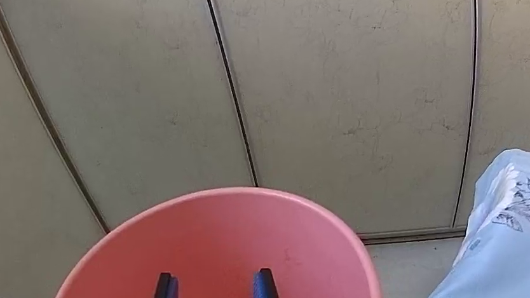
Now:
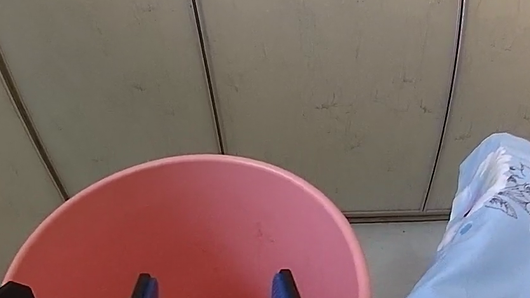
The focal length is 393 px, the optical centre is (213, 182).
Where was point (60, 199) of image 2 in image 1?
[100, 232]
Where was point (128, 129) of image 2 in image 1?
[163, 162]
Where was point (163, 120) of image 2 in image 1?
[197, 152]
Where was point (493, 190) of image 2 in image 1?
[500, 207]
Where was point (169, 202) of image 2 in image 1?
[203, 232]
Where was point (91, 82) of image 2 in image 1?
[126, 119]
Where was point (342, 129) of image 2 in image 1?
[369, 152]
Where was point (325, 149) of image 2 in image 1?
[354, 173]
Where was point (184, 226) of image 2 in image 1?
[217, 253]
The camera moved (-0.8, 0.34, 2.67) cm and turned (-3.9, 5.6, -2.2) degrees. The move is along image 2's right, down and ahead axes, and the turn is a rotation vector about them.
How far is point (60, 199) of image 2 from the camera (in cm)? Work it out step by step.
Match in image 1: (100, 232)
Lens distortion: too large to triangulate
Depth ≈ 83.1 cm
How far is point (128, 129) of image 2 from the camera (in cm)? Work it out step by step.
Match in image 1: (163, 162)
Lens distortion: small
Without the rotation = (163, 162) rotated by (3.9, -5.6, 2.2) degrees = (124, 132)
Parallax in x = 124 - 128 = -4 px, too small to triangulate
Depth ≈ 69.6 cm
